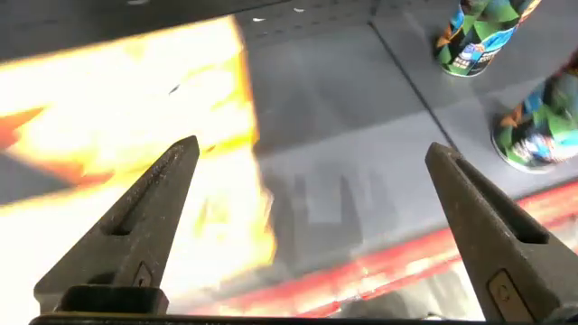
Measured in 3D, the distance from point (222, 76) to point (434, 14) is 36.3 centimetres.
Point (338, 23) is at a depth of 41.6 centimetres.
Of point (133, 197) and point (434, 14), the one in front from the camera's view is point (133, 197).
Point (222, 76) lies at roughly 23.5 centimetres from the camera.
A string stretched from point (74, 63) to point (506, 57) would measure 48.6 centimetres.
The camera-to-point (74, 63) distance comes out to 20.8 centimetres.
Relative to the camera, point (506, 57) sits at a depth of 40.3 centimetres.
